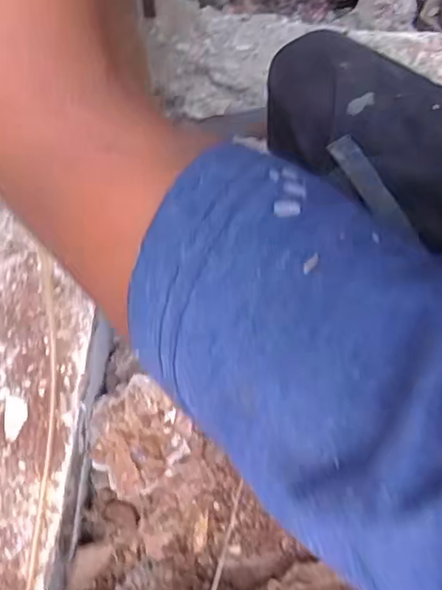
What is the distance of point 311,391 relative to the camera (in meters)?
0.14

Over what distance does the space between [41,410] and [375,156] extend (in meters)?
0.49

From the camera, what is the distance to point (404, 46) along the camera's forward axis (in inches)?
32.32

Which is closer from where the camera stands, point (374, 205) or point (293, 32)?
point (374, 205)

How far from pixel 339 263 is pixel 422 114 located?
466mm

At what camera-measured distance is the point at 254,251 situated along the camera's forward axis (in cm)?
14.1

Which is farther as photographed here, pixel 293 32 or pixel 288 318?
pixel 293 32

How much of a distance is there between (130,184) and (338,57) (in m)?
0.47

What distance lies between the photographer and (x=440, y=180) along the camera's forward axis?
0.53 metres

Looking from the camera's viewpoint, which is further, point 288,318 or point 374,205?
point 374,205

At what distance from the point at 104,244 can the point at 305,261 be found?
5.9cm

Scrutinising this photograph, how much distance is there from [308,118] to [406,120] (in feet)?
0.31

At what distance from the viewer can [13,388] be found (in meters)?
0.72

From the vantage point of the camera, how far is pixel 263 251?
0.14 meters

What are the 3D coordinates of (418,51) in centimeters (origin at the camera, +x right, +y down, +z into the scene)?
(29.7, -36.8, 82.1)

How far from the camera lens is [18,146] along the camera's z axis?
0.514 feet

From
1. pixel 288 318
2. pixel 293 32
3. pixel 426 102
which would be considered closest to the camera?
pixel 288 318

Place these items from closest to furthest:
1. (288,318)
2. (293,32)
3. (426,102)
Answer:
1. (288,318)
2. (426,102)
3. (293,32)

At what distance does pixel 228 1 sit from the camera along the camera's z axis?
1.05 metres

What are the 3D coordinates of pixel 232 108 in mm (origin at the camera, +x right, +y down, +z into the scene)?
(18, -280, 815)

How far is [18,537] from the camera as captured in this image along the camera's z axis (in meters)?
0.70

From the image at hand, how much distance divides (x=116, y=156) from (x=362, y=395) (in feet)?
0.30

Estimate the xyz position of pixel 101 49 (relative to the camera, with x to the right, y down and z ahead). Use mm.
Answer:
(-36, -74, 162)
